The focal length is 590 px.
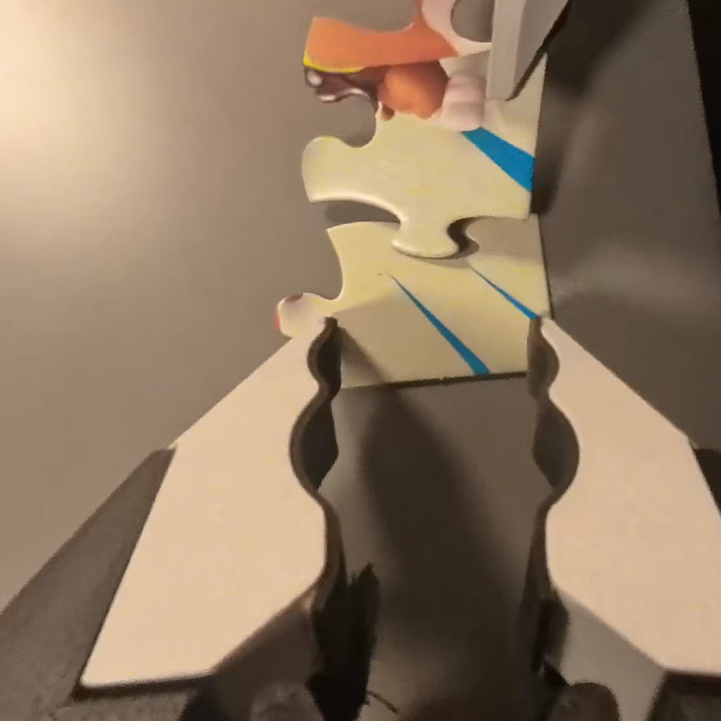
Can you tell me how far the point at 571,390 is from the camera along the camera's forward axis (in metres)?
0.103

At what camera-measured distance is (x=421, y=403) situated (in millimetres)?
150

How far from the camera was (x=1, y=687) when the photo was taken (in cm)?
6.5

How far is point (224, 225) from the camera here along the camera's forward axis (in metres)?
0.168

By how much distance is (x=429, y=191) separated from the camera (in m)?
0.163

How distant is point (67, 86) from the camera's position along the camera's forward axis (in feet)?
0.599

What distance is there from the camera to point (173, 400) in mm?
157

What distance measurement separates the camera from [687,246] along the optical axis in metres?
0.153
